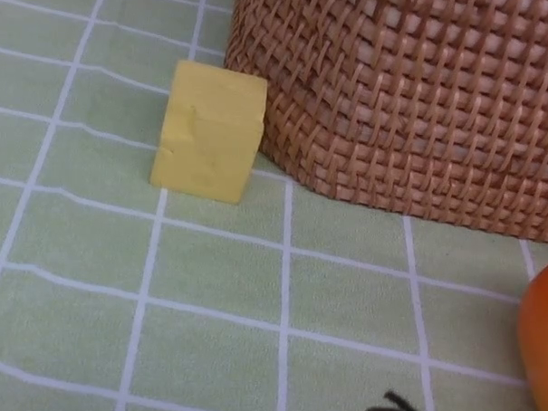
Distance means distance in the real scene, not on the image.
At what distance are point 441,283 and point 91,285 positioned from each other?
0.429ft

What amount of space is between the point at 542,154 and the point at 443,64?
0.180ft

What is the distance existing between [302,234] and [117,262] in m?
0.075

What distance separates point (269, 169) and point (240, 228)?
3.9 centimetres

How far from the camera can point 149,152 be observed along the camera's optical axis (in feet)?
1.058

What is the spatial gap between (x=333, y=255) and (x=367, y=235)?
2.1 cm

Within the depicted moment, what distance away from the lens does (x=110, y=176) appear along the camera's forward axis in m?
0.306

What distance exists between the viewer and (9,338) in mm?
240

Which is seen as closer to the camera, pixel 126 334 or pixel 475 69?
pixel 126 334

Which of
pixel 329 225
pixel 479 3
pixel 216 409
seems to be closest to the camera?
pixel 216 409

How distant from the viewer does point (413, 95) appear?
301 mm

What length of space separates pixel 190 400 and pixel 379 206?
0.126 metres

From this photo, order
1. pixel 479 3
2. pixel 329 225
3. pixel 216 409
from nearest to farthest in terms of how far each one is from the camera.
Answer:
pixel 216 409, pixel 479 3, pixel 329 225

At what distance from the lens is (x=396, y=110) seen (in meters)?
0.304

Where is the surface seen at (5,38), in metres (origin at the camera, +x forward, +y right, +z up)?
(0.356, -0.118, 0.074)

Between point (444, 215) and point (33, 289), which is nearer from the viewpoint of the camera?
point (33, 289)

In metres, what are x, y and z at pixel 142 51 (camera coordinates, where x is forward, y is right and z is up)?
(0.373, -0.060, 0.070)

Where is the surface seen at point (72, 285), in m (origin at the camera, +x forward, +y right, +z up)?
(0.262, -0.066, -0.026)

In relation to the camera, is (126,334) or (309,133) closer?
(126,334)

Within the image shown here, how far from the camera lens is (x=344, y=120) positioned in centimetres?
30.8

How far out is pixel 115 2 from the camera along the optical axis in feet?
1.303

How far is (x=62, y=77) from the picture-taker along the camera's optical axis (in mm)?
344

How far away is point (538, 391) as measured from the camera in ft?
0.837
